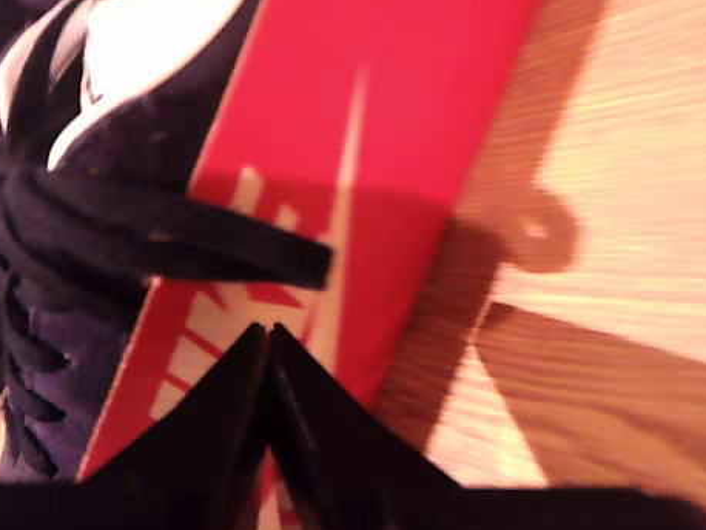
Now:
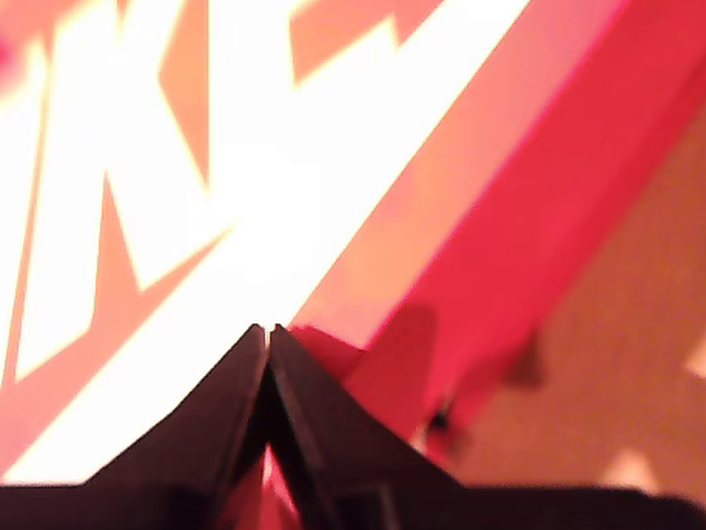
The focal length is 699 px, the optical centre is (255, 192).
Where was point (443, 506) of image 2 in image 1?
on the gripper
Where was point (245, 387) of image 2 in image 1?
on the gripper
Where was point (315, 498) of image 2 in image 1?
on the gripper
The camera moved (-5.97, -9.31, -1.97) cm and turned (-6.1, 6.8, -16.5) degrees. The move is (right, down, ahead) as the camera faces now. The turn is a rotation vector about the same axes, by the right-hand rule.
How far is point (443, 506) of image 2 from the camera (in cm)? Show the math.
In image 1: it moves with the camera, so can't triangulate
Depth by eye ≈ 5.5 cm
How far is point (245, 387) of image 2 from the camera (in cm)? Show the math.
In image 1: it moves with the camera, so can't triangulate
Depth by eye ≈ 10.3 cm
